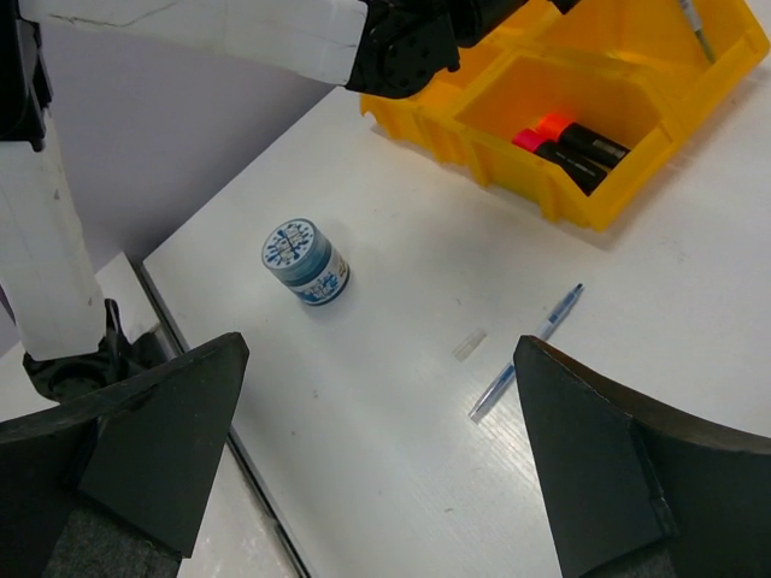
Operator: Sideways move to line up with the blue pen at (547, 328), please. Roughly is fine. Reply in plain English.
Robot: It's 13 centimeters to the right.
Operator: Is the blue pen at (547, 328) beyond where the jaws end up after a 6 centimeters advance along their pointing direction? Return a boolean.
Robot: true
